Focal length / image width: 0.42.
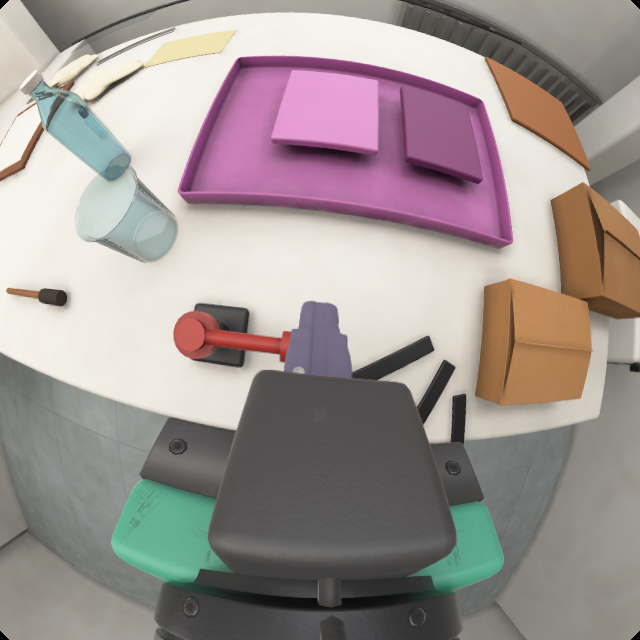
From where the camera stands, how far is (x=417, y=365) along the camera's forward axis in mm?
344

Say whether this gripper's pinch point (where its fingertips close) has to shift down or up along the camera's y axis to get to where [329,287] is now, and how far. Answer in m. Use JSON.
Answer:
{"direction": "up", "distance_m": 0.038}

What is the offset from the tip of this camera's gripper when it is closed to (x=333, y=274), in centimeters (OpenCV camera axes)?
(1.8, -5.5, 17.6)

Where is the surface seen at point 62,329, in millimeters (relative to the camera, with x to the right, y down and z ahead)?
(-449, 17, 315)

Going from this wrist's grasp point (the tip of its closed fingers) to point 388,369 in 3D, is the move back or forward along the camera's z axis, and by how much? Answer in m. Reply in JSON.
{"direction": "forward", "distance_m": 0.167}

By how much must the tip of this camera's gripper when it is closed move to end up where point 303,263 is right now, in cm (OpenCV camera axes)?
(-2.1, -6.9, 17.4)

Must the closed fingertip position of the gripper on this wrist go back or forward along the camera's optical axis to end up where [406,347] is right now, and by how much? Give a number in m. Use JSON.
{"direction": "forward", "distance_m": 0.171}

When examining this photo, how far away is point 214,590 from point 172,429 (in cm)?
4.1

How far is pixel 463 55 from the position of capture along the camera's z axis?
398 mm

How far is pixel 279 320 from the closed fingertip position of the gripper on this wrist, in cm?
17.6

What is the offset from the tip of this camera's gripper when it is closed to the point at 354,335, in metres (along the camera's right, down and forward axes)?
(0.045, 0.024, 0.173)

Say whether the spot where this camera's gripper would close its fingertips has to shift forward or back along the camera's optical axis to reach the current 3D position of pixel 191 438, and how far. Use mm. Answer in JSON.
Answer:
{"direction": "back", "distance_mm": 114}

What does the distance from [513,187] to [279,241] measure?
0.446 meters

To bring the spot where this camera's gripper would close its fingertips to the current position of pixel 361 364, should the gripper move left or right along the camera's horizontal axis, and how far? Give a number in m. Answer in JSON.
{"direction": "right", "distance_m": 0.054}

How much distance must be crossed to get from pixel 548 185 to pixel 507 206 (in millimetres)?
231

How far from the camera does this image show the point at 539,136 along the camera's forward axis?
0.388 m

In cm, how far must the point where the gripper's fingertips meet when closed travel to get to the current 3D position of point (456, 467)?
12.6

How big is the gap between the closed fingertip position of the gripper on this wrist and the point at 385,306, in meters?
0.198

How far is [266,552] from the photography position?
0.069 feet

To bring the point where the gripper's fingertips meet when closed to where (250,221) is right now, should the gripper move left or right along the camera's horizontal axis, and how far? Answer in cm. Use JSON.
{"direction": "left", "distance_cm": 9.4}
